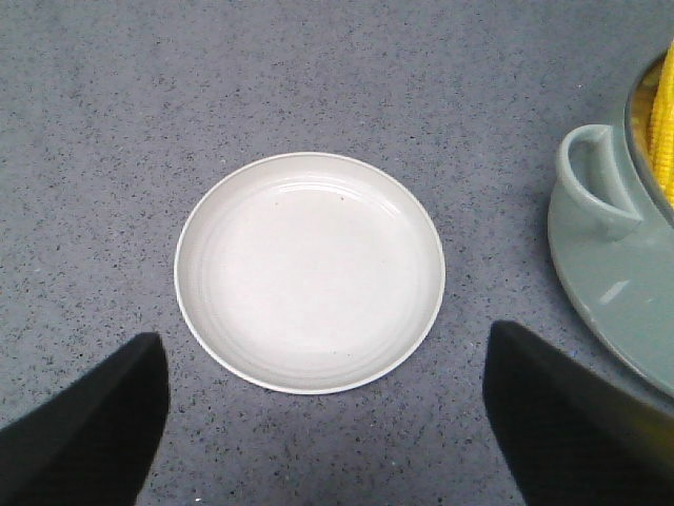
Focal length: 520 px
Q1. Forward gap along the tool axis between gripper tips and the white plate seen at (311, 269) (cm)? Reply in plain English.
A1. The fingertips would draw even with the white plate seen at (311, 269) after a forward move of 25.9 cm.

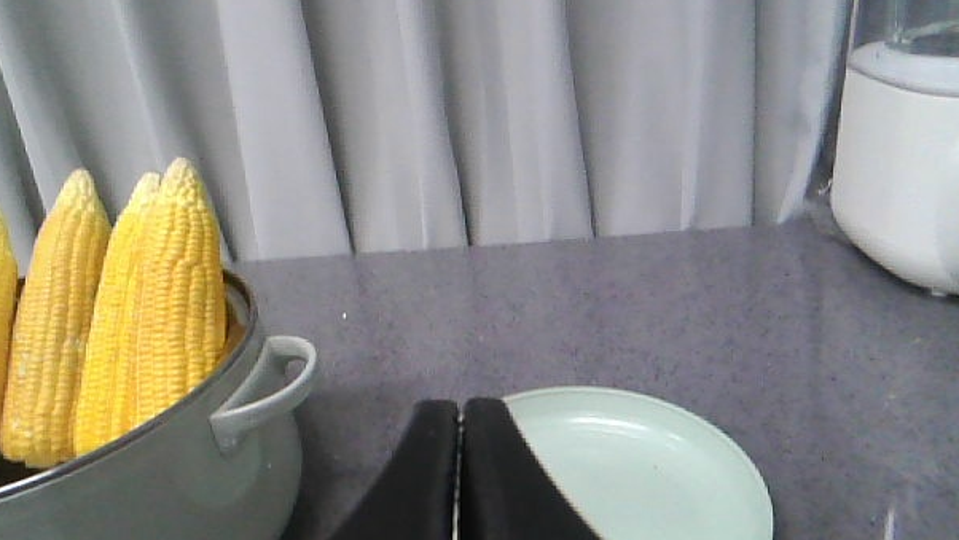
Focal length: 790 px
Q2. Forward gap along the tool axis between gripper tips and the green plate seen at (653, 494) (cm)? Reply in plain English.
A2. The fingertips would draw even with the green plate seen at (653, 494) after a forward move of 26.8 cm.

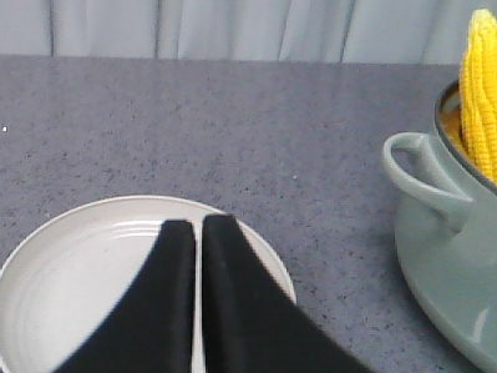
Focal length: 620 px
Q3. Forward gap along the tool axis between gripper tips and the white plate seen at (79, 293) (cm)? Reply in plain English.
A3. The fingertips would draw even with the white plate seen at (79, 293) after a forward move of 24.8 cm.

